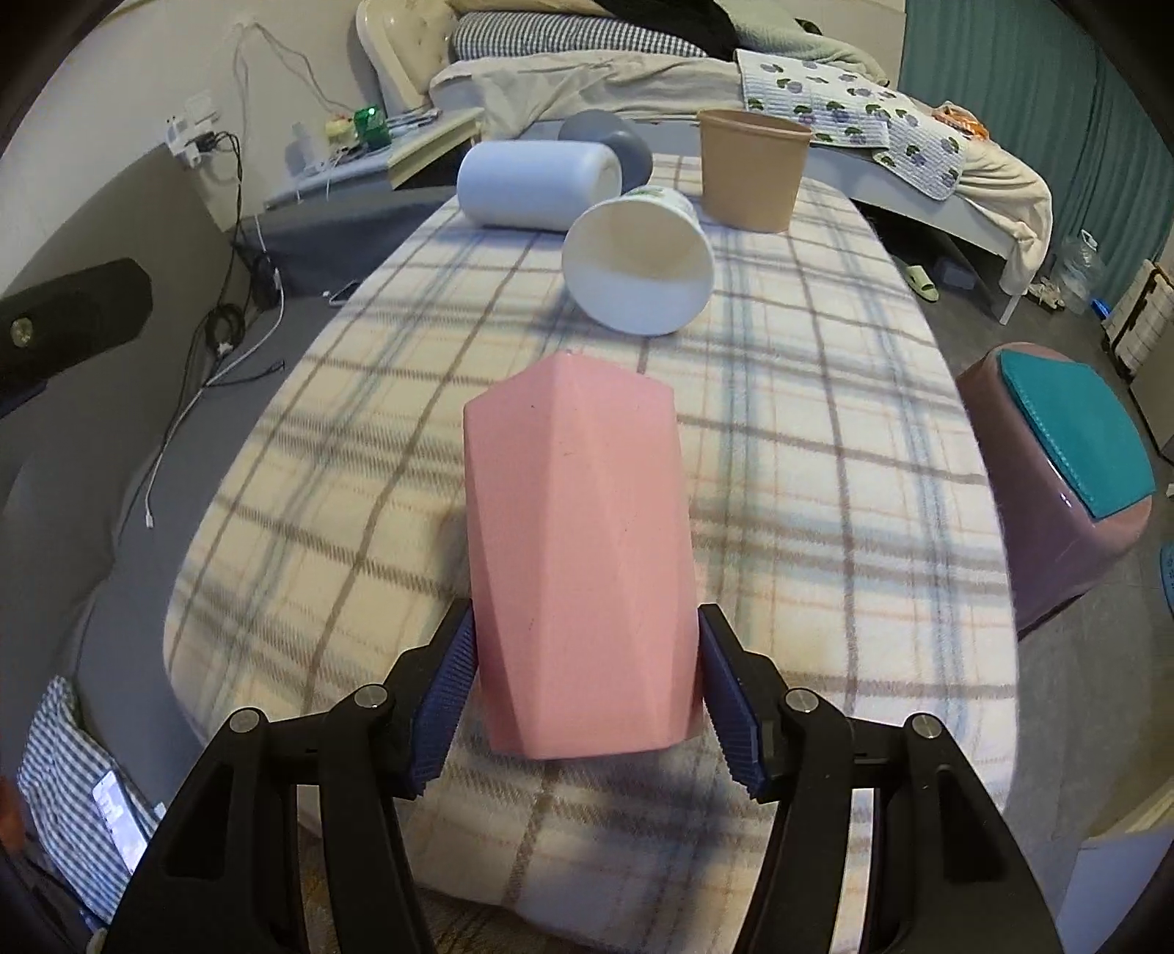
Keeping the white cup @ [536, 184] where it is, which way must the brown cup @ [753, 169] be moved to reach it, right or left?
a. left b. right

a

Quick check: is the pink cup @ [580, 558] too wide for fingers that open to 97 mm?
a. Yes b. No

b

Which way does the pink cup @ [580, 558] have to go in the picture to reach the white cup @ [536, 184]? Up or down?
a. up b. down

a

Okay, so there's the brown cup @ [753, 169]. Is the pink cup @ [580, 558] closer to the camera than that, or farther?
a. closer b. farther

a

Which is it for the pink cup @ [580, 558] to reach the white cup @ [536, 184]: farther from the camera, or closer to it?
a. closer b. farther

b

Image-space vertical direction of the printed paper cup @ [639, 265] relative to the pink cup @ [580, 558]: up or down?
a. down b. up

b

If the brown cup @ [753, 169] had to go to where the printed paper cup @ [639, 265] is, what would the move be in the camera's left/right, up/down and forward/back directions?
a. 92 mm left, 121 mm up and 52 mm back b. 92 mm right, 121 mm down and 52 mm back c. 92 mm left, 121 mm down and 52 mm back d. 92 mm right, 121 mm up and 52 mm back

c

